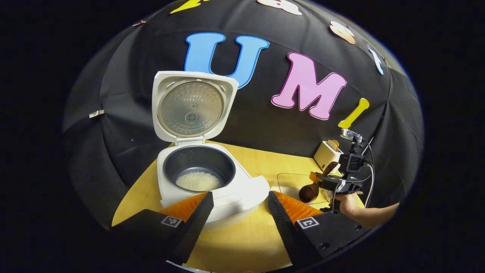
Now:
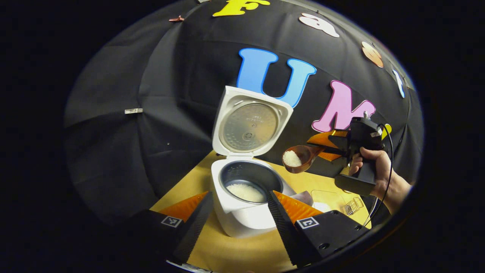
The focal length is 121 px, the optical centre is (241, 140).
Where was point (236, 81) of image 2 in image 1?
[183, 67]
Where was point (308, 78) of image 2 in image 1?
[261, 52]
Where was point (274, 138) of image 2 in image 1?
[224, 117]
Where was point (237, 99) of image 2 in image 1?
[170, 81]
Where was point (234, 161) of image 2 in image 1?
[181, 147]
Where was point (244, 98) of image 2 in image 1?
[176, 78]
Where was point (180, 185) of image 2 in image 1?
[141, 180]
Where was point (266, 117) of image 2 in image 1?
[207, 95]
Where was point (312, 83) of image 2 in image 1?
[266, 58]
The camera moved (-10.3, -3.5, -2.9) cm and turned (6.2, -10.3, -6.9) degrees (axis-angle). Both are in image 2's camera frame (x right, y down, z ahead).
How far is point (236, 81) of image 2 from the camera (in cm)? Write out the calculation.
In image 1: (183, 67)
Lens distortion: too large to triangulate
Estimated depth ≈ 47.4 cm
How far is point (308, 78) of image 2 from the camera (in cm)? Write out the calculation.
In image 1: (261, 52)
Lens distortion: too large to triangulate
Estimated depth ≈ 39.8 cm
